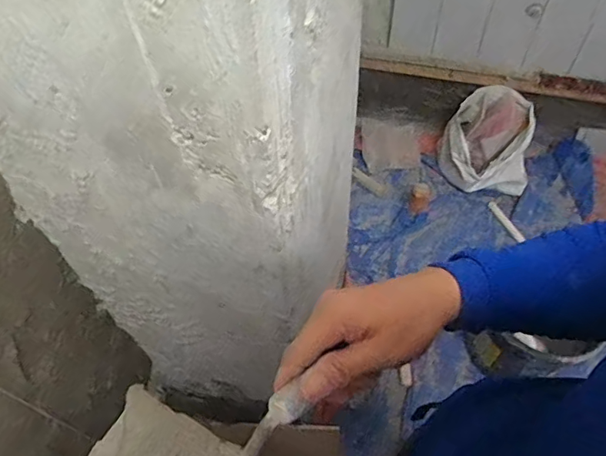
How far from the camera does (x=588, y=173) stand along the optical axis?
6.136 ft

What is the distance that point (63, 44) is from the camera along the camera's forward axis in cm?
36.6

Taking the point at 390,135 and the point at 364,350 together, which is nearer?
the point at 364,350

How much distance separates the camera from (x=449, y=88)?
1870mm

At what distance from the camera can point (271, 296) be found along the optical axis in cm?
61.9

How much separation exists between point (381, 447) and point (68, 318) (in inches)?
38.03

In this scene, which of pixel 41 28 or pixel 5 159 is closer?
pixel 41 28

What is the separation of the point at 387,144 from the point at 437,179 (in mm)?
285

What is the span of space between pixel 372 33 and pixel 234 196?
1.509m

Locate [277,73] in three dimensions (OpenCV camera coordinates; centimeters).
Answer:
(-1.9, -11.5, 37.2)

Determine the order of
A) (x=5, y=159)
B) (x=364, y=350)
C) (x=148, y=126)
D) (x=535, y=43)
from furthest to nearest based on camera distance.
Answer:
(x=535, y=43)
(x=5, y=159)
(x=148, y=126)
(x=364, y=350)

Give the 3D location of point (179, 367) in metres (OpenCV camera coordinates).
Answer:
(-0.249, 0.281, 1.011)

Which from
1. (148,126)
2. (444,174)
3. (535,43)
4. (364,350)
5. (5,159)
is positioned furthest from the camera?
(444,174)

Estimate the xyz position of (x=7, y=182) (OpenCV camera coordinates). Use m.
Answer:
(-0.331, -0.050, 0.559)

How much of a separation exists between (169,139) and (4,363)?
1.292 ft

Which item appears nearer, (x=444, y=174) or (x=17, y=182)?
(x=17, y=182)

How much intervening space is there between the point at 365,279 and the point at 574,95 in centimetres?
96.6

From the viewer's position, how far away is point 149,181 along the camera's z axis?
0.485 m

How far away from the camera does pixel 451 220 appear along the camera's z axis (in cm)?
175.1

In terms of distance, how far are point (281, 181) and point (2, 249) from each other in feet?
1.137

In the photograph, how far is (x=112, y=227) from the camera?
0.578m

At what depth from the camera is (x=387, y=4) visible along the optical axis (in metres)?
1.680

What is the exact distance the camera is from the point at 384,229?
5.761 feet
